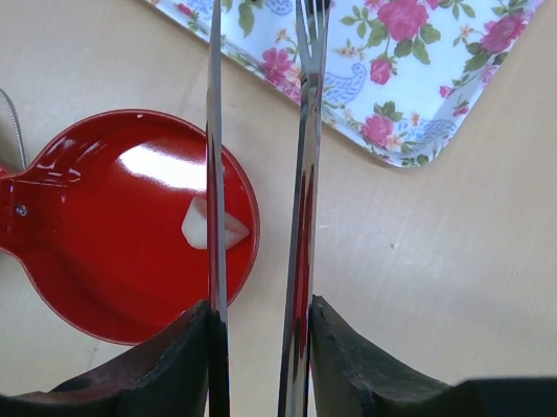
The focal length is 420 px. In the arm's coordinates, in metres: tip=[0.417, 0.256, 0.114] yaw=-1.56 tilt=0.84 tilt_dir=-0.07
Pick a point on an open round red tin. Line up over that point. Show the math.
Open round red tin: at (96, 240)
Going straight down, the gripper lands at: (255, 283)
Offset right in the image ≈ -0.084 m
Offset up in the image ≈ 0.025 m
Image right, in the arm's axes = (cos(yaw), sin(yaw)) = (cos(-1.56), sin(-1.56)) = (0.011, -1.000)
Image up, in the arm's axes = (-sin(yaw), cos(yaw)) = (1.000, 0.011)
Move = offset right * image right + offset up * image up = -0.084 * (0.011, -1.000) + 0.025 * (1.000, 0.011) = (0.024, 0.084) m
New position = tip + move = (0.417, 0.256) + (0.024, 0.084) = (0.441, 0.340) m
Distance to move = sqrt(0.024^2 + 0.084^2) = 0.087 m
Lined up before moving (within 0.02 m)? 0.087 >= 0.02, so no
